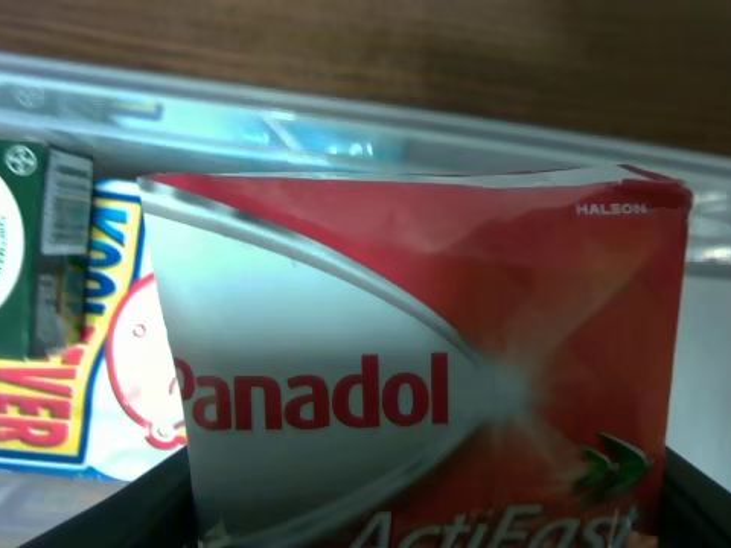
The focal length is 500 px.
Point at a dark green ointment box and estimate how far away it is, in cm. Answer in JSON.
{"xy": [19, 183], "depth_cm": 13.8}
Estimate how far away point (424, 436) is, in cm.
6.1
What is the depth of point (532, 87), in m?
0.20
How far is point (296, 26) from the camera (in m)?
0.20
